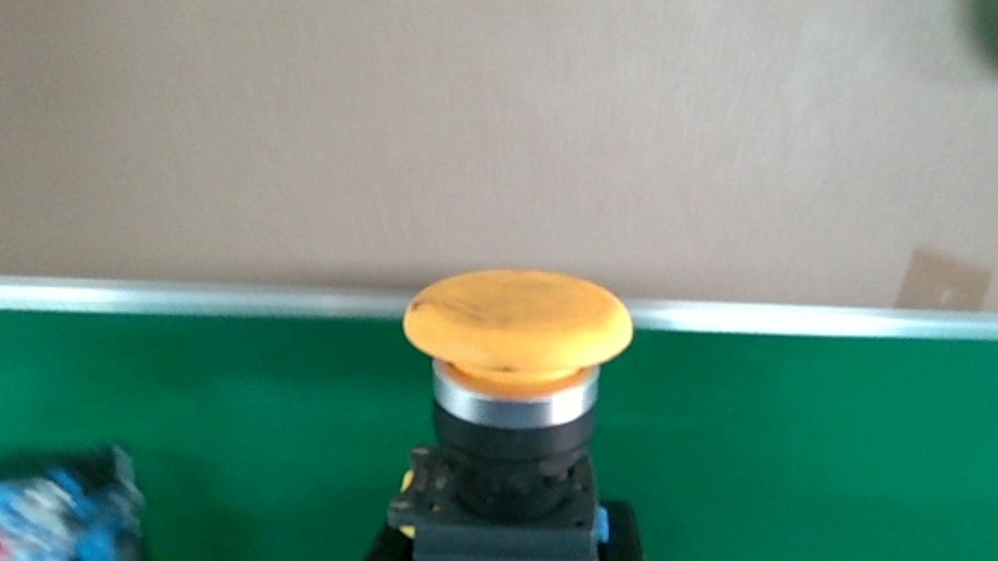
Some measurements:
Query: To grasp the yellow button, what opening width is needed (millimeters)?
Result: 37
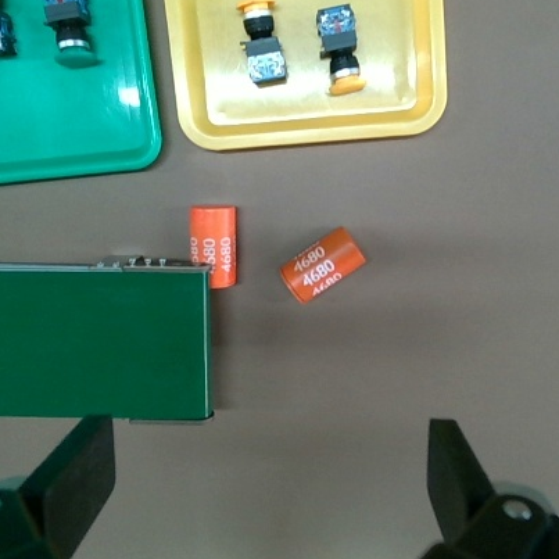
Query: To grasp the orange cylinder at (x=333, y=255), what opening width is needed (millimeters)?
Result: 44
